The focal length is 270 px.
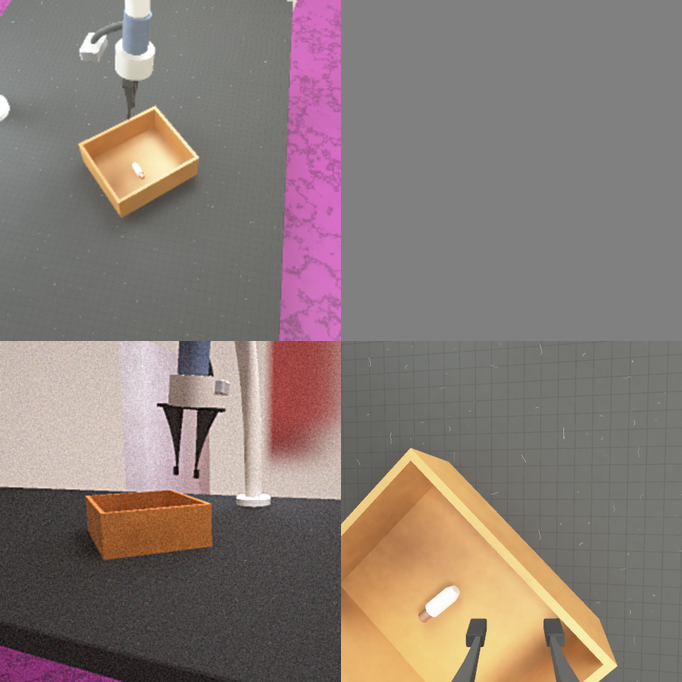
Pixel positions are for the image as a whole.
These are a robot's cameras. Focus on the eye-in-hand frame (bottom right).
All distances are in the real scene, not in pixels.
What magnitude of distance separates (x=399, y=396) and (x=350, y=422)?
6.0 cm

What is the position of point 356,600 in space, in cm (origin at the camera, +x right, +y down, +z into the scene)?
(-16.2, 9.3, 28.5)

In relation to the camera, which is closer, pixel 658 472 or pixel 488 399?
pixel 658 472

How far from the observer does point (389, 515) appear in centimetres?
24.3

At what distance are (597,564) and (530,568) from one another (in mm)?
84

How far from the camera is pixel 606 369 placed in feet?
0.791

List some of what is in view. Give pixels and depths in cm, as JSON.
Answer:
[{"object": "plug", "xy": [439, 603], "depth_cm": 25.5}, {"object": "bin", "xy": [413, 563], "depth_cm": 27.4}]

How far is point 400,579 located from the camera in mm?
277

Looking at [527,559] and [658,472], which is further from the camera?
[658,472]

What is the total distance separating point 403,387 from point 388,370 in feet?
0.077

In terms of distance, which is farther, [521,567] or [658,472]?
[658,472]

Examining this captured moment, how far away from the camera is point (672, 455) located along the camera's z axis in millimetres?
236

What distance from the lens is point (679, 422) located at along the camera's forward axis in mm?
234

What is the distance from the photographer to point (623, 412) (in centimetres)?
24.0

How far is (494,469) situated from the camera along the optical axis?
260 millimetres

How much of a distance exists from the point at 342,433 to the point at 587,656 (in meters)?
0.312

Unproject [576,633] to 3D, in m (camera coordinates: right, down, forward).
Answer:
(0.045, 0.084, 0.183)

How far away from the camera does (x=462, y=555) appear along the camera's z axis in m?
0.266
